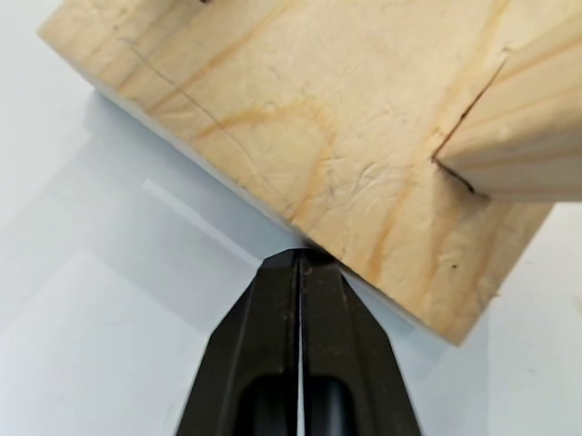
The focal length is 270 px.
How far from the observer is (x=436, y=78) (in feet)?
0.257

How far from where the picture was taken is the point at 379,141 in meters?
0.076

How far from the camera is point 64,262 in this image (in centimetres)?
9.2

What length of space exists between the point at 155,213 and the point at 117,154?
0.97 inches

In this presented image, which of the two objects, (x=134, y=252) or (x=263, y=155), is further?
(x=134, y=252)

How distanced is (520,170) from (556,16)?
0.067 metres

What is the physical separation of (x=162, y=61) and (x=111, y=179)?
48mm

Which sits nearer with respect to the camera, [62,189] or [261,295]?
[261,295]

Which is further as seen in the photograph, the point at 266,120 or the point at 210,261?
the point at 210,261

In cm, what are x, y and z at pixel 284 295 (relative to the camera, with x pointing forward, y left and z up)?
(6.7, 0.3, -1.4)

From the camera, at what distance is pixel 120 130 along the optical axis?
98mm

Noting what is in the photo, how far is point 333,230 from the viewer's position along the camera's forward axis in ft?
0.246

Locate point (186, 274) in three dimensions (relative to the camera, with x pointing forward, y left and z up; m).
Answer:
(0.096, 0.038, -0.013)

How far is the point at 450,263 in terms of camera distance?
0.080m

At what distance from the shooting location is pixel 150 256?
9.5cm

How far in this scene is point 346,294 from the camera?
6.9cm

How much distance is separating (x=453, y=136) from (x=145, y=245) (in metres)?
0.102

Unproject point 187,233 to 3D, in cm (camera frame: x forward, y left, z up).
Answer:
(9.7, 3.9, 0.2)

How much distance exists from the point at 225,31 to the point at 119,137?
5.5cm

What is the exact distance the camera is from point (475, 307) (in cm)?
8.2

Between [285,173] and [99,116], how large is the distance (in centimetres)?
7.6
